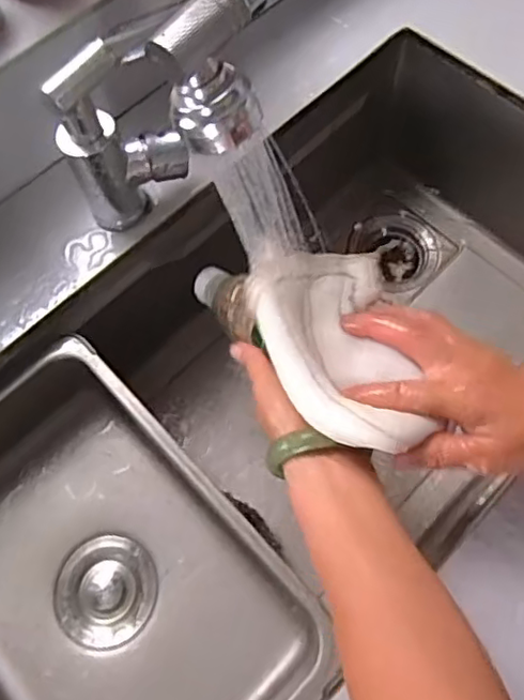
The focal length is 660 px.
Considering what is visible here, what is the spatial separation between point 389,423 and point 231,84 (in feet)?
0.698

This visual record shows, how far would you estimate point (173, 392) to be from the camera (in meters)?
0.742

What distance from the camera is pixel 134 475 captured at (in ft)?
2.046

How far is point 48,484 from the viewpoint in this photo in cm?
62.6

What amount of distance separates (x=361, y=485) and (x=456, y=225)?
1.554 ft

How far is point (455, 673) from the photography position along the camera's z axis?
1.100 feet

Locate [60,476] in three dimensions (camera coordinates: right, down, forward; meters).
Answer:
(-0.187, 0.111, 0.628)

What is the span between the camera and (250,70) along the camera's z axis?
2.000 ft

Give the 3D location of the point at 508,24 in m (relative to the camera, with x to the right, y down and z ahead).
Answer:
(0.259, -0.346, 0.655)

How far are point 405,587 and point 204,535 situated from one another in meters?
0.270

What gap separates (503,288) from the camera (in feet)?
2.486

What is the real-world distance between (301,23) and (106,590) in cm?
56.2

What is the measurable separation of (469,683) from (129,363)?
47.2 centimetres

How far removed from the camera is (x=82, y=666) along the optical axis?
56.8cm

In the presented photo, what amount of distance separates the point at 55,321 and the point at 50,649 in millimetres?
269

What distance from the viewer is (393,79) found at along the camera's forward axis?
69.0 centimetres

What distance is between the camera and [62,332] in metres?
0.570

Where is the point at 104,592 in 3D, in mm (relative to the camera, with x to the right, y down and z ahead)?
(-133, 198, 583)
